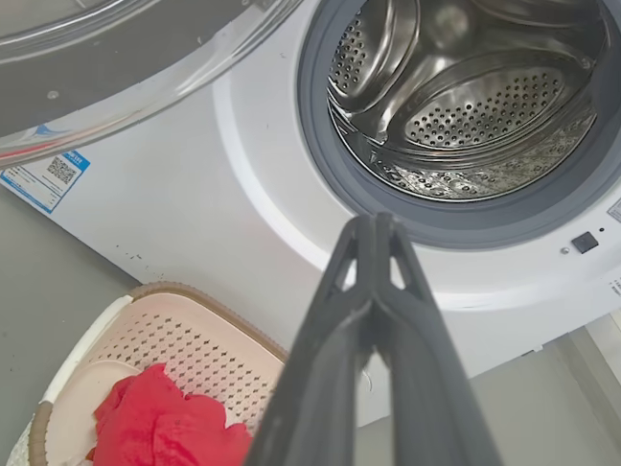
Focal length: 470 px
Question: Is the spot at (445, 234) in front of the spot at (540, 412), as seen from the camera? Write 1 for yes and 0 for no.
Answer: 1

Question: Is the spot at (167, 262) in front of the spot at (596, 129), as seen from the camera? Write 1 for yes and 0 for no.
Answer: 0

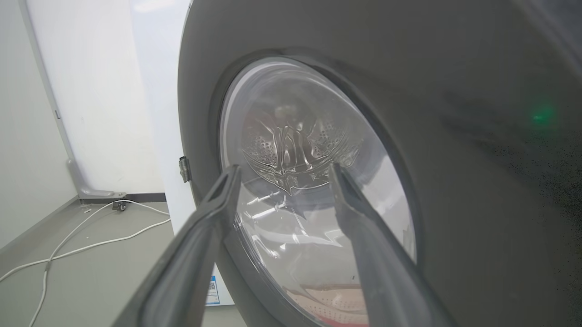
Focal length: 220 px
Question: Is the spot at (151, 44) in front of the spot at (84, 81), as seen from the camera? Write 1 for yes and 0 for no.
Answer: 1

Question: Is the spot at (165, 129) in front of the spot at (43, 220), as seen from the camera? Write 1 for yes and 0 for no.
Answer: 1

